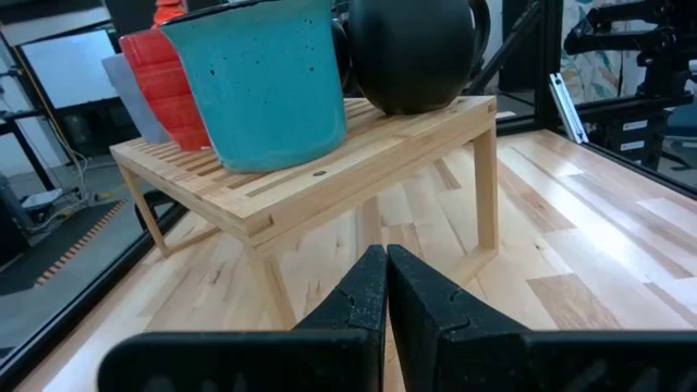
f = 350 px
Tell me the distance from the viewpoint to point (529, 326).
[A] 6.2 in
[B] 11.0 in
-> [B]
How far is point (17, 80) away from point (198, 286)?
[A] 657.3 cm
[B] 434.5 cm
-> [B]
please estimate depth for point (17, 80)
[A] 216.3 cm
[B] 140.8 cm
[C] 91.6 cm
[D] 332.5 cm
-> [D]
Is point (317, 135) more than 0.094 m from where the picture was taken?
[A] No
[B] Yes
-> [B]
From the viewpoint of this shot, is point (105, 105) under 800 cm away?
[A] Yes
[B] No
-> [A]
